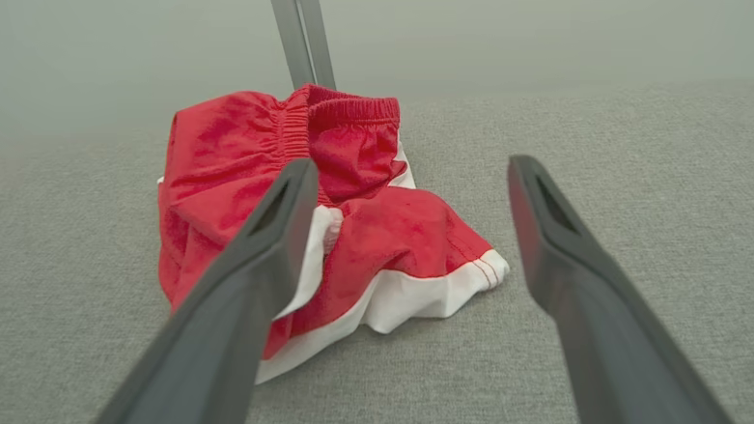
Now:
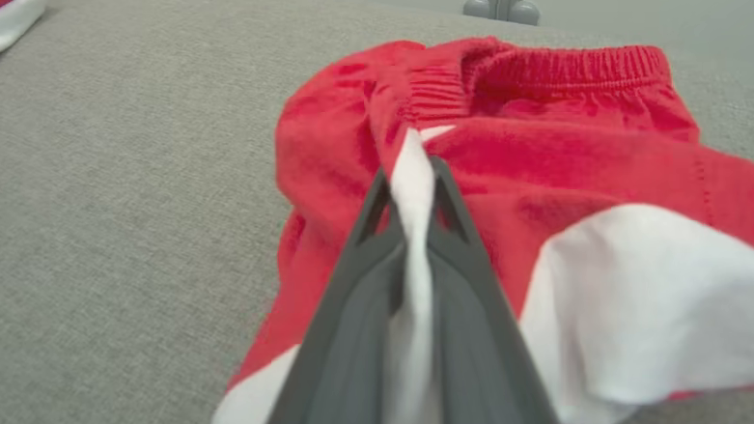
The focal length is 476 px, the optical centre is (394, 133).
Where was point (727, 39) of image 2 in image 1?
[484, 91]
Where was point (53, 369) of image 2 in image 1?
out of view
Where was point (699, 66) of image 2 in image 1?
[416, 104]
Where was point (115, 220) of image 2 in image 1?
[15, 289]
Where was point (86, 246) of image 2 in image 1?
out of view
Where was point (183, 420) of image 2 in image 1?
[87, 368]
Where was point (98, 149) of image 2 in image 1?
out of view
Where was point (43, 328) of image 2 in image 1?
out of view
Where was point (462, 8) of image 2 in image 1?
hidden
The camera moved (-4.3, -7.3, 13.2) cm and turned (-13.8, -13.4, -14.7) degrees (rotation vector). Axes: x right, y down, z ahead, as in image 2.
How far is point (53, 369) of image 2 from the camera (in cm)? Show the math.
In image 1: out of view, so can't triangulate
Depth ≈ 16.7 cm
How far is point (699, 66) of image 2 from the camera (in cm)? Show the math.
In image 1: (416, 104)
Lens distortion: small
With the camera's turn undone = (416, 104) rotated by (13.8, 13.4, 14.7) degrees = (557, 4)
Shift in x = 557 - 699 = -142 px
Pixels from centre = 557 - 394 = 163 px
Depth = (focal length · move right - pixels from centre · move ahead) / shift = (476 · (-4.3) - 163 · 13.2) / (-142) = (-2046.8 - 2151.6) / (-142) = -4198.4 / (-142) = 29.6 cm
